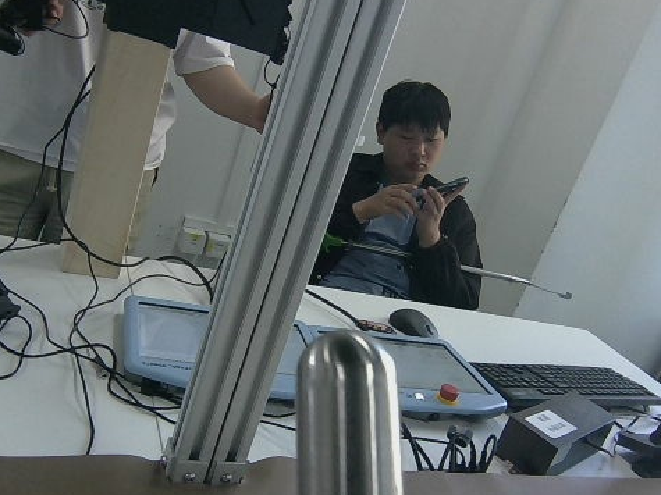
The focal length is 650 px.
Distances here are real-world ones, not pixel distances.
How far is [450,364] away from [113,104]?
0.70 metres

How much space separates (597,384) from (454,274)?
47.0cm

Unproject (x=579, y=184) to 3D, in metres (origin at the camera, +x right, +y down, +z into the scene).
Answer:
(0.829, -0.210, 2.192)

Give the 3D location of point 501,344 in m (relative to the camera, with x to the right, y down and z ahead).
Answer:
(0.364, 0.207, 1.389)

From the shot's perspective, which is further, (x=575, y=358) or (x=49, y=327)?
(x=575, y=358)

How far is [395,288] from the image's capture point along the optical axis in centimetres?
167.5

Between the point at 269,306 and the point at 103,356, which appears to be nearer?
the point at 269,306

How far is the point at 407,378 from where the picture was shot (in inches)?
40.38

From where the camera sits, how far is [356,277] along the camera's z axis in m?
1.65

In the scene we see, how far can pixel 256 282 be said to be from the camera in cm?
48.0

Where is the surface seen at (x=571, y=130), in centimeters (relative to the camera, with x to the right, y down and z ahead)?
(80.6, -39.4, 220.9)

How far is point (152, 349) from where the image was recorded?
0.87 metres

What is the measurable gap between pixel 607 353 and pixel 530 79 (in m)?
1.14

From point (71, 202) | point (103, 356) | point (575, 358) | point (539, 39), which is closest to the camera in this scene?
point (103, 356)

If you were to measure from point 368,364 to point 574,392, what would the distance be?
3.545 ft

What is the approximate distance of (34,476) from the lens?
0.49 meters

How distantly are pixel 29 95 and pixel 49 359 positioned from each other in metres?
0.62

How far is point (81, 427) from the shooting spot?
71.9 cm

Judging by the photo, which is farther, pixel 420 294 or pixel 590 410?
pixel 420 294

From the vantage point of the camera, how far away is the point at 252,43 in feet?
3.28

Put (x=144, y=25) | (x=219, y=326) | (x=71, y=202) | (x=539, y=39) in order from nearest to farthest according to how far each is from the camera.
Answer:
(x=219, y=326) → (x=144, y=25) → (x=71, y=202) → (x=539, y=39)

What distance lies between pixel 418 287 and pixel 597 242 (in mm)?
1000

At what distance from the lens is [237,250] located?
1.549 ft
